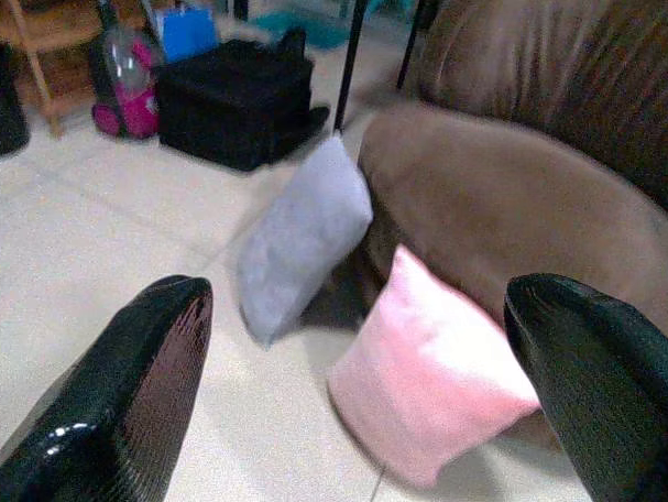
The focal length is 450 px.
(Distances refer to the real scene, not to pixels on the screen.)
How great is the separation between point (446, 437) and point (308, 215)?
1.403 ft

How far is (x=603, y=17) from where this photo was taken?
35.53 inches

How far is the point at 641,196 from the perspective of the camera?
88.0 cm

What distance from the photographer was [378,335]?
2.136 ft

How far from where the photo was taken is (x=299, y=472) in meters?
0.76

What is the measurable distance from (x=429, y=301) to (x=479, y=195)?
23.4 cm

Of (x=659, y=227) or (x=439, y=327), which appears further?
(x=659, y=227)

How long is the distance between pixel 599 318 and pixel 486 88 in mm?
1022

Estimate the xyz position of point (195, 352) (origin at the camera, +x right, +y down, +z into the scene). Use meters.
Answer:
(-0.028, 0.021, 0.091)

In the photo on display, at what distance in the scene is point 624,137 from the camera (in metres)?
0.90

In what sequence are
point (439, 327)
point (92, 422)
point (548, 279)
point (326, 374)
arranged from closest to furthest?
point (92, 422), point (548, 279), point (439, 327), point (326, 374)

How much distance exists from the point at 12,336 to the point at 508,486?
0.98m

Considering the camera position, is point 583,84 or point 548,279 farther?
point 583,84

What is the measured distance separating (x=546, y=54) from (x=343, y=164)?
0.50 meters

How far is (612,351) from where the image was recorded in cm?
6.9

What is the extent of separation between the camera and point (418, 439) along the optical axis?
0.64 meters

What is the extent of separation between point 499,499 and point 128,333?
0.90 meters

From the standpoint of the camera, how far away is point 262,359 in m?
0.91

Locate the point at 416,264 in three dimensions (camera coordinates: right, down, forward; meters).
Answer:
(0.117, 0.020, 0.645)

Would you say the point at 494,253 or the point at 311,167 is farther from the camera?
the point at 311,167

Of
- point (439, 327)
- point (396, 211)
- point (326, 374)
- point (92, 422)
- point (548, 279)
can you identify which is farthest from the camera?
point (326, 374)

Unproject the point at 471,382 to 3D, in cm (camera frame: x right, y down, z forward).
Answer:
(17.1, 16.5, 56.3)

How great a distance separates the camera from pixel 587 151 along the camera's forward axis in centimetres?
95.9
